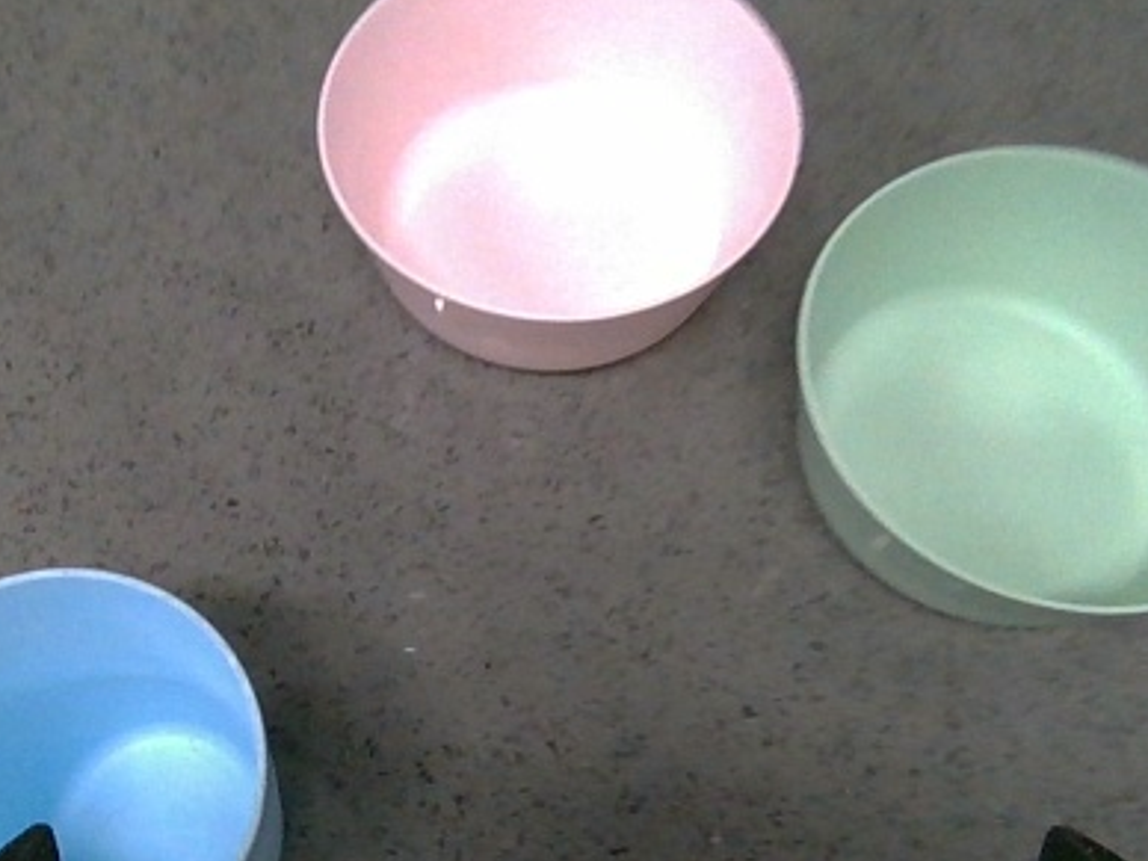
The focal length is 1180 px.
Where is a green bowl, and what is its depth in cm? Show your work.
Pixel: (1072, 400)
Opposite edges: (1072, 149), (1072, 613)
Size in pixels = 613 - 149 = 464 px
Physical size ~ 11.1 cm
Depth = focal length * physical size / size in pixels = 1180 * 11.1 / 464 = 28.2 cm
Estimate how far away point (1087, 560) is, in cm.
28.8
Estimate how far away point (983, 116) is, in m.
0.341
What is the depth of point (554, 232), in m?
0.331
